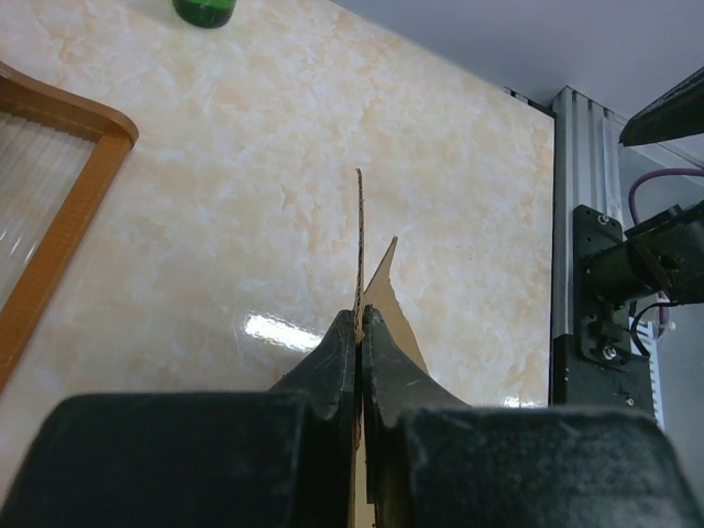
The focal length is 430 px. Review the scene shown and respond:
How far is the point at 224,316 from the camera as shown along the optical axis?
339mm

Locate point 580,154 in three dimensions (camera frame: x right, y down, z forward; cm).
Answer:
(30.4, -15.1, 58.3)

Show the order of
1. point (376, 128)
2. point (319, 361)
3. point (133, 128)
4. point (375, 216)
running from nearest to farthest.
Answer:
point (319, 361) < point (133, 128) < point (375, 216) < point (376, 128)

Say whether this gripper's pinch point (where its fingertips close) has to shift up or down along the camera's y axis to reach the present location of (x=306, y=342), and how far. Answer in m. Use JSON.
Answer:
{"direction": "down", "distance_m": 0.045}

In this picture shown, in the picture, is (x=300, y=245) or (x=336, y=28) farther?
(x=336, y=28)

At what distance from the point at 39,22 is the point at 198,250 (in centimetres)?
25.3

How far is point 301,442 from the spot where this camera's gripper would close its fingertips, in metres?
0.111

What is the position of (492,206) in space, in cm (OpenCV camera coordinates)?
(15.4, -6.7, 49.0)

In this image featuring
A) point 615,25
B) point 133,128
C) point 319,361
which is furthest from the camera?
point 615,25

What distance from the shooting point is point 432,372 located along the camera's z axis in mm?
385

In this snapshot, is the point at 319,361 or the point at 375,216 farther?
the point at 375,216

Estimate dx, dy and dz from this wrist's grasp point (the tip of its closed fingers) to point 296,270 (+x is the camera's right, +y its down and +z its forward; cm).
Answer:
(-5.4, -1.4, 22.6)

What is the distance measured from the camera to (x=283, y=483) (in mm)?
33

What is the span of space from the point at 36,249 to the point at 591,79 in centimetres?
70.1

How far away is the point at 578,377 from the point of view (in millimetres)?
437

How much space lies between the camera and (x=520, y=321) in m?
0.442

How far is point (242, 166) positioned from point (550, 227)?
1.179 feet

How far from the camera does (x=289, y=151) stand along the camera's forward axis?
0.419 metres

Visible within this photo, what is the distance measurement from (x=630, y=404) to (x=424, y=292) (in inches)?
9.82

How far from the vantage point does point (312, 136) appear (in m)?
0.436

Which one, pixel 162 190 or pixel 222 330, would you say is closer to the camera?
pixel 222 330

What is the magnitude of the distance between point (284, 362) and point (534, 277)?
0.954ft

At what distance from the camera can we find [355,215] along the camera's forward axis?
0.419 metres

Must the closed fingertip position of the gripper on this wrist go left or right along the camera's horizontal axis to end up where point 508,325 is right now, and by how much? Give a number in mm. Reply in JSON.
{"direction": "right", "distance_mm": 152}

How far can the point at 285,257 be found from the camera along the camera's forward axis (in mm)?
376

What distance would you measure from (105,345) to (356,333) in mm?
260

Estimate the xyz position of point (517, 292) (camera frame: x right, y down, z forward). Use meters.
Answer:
(0.170, 0.029, 0.455)
